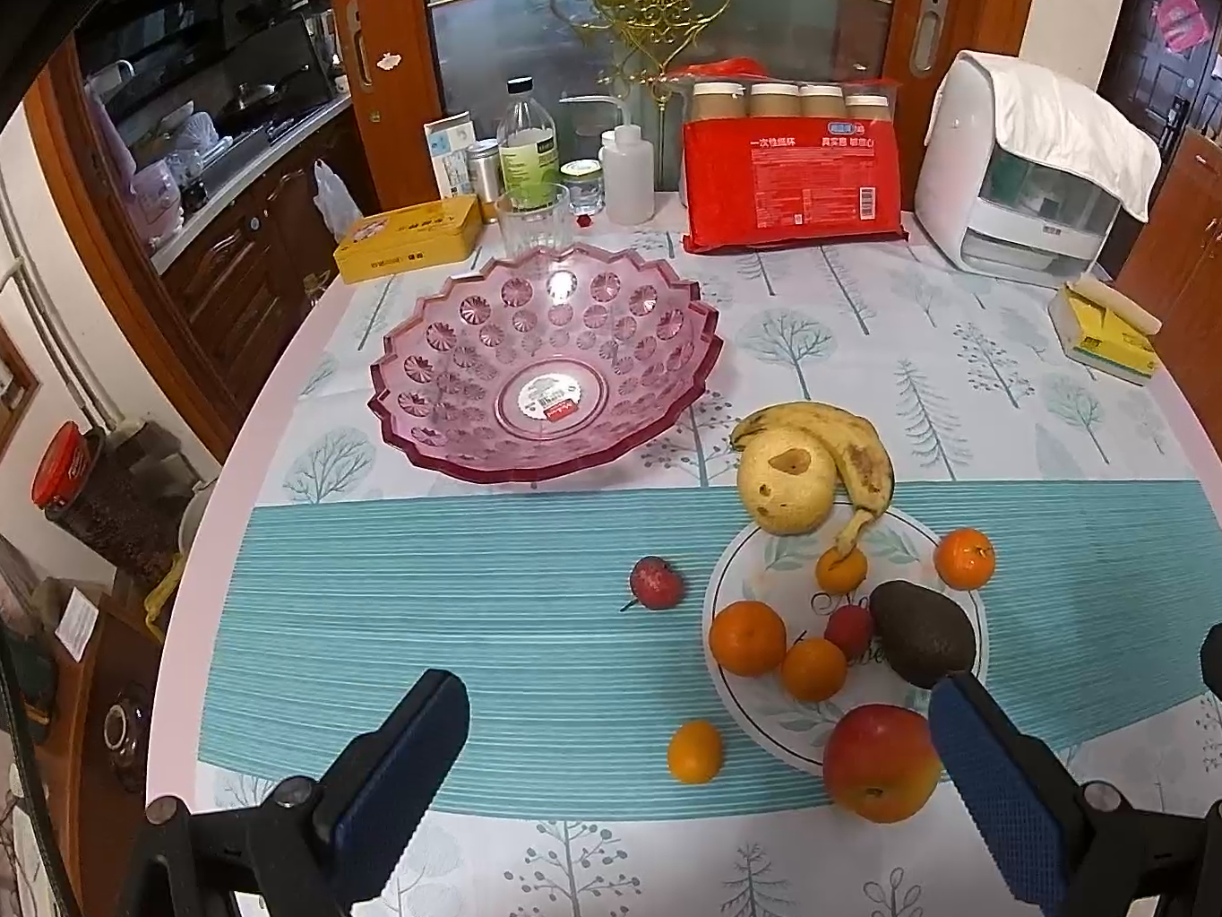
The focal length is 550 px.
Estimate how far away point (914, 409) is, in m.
0.46
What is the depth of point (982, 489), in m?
0.42
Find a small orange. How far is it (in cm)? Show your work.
Location: (747, 630)
Edge pixels: (708, 638), (786, 638)
Size in the image = 786 - 708 = 78 px
Physical size ≈ 4.6 cm
Distance from the camera = focal length * physical size / size in the image = 550 * 4.6 / 78 = 32.4 cm
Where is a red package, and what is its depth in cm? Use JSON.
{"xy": [762, 181], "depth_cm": 51.5}
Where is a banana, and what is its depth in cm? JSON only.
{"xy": [852, 440], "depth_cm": 36.1}
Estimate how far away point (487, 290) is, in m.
0.46
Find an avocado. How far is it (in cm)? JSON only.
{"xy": [926, 634], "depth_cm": 30.3}
